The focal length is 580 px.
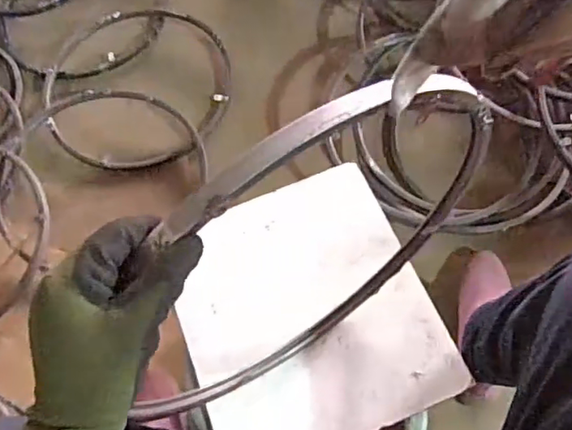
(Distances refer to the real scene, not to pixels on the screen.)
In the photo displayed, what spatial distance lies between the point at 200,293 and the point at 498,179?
61.7 cm

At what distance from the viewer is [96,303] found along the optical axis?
0.302 metres

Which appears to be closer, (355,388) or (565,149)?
(355,388)

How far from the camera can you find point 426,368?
64.1cm

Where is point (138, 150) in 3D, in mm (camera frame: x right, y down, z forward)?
(-296, -129, 1198)

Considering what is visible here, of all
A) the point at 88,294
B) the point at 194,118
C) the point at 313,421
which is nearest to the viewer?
the point at 88,294

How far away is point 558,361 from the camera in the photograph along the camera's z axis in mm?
463

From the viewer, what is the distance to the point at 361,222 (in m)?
0.731

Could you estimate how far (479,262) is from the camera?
952mm

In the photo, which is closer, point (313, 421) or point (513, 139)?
point (313, 421)

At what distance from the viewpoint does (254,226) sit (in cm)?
74.9

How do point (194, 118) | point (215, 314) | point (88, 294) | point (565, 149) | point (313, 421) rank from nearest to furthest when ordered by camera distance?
point (88, 294)
point (313, 421)
point (215, 314)
point (565, 149)
point (194, 118)

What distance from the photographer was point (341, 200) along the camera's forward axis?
0.751 meters

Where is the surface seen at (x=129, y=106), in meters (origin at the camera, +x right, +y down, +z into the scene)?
(-0.321, -0.225, 1.231)

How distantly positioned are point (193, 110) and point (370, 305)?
2.232ft

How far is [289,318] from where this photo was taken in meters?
0.705

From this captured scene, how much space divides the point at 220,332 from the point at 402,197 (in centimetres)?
44.6

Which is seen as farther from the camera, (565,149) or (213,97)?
(213,97)

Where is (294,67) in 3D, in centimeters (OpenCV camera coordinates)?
(2.2, -31.2, 123.6)

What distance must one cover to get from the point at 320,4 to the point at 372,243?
802 mm

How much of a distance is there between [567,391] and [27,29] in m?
1.346

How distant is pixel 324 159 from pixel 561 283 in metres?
0.672

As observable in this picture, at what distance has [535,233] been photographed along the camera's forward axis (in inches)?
42.31
